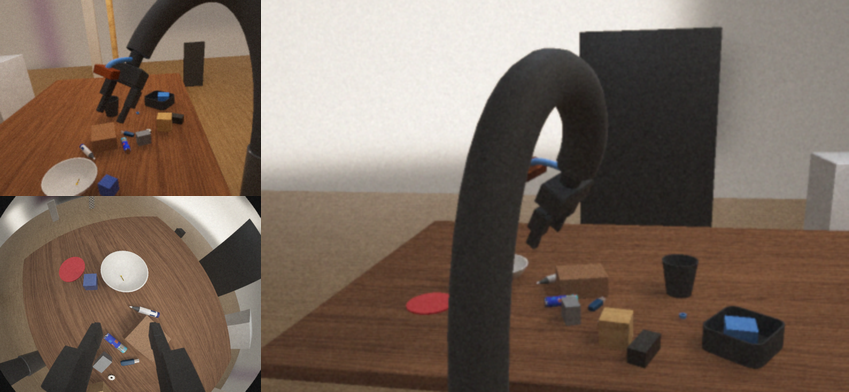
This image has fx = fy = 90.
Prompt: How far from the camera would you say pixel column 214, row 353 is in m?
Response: about 0.298m

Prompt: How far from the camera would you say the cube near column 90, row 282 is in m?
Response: about 0.238m

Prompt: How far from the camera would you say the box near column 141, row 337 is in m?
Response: about 0.216m

